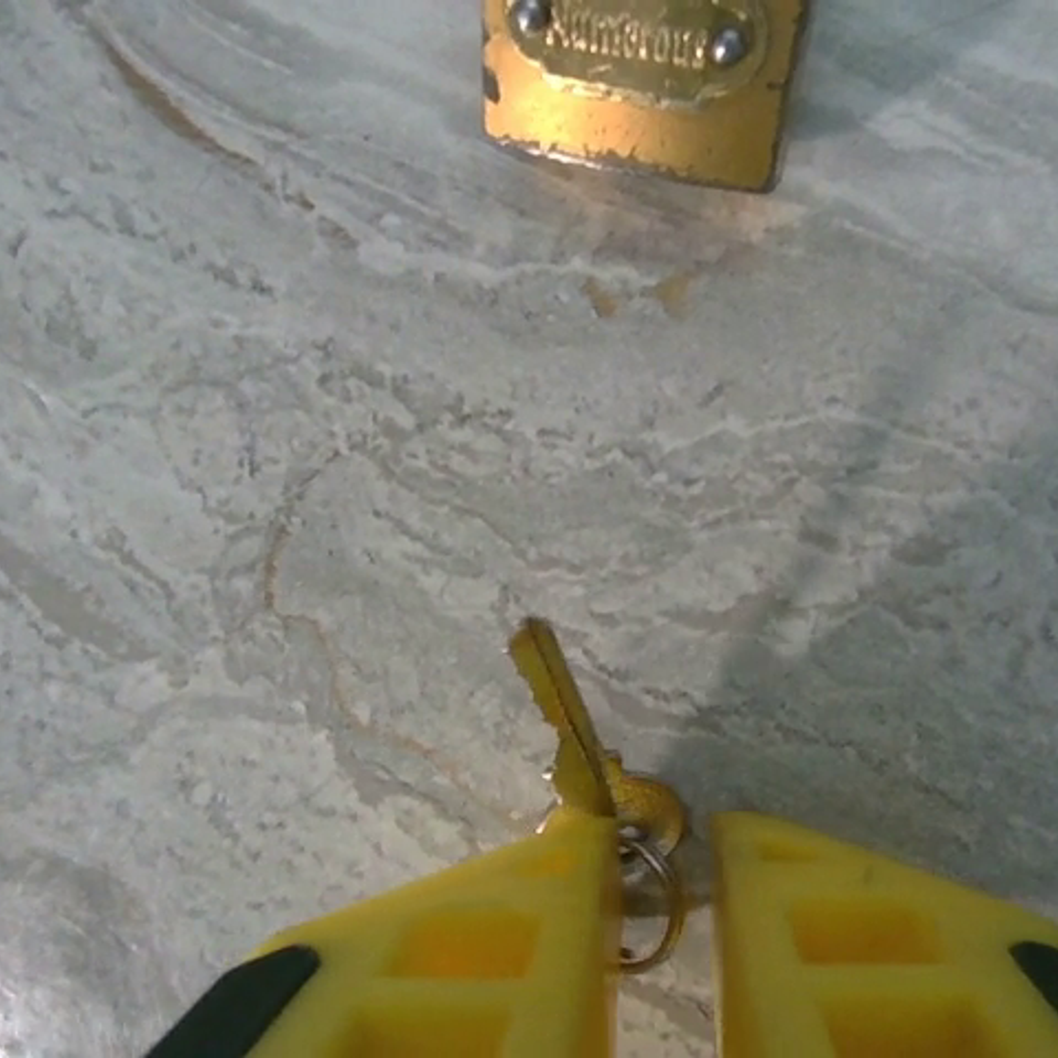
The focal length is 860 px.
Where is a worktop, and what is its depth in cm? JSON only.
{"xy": [1050, 441], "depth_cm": 8.7}
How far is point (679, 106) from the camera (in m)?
0.076
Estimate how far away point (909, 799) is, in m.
0.091
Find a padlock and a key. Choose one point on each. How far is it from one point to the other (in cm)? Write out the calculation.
Padlock: at (635, 76), depth ≈ 7.5 cm
Key: at (560, 715), depth ≈ 9.6 cm
Offset across the image ≈ 6.1 cm
Depth offset = 9.6 - 7.5 = 2.1 cm
Straight-line distance = sqrt(offset across the image^2 + depth offset^2) = sqrt(6.1^2 + 2.1^2) = 6.5 cm
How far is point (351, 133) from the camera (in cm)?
9.5
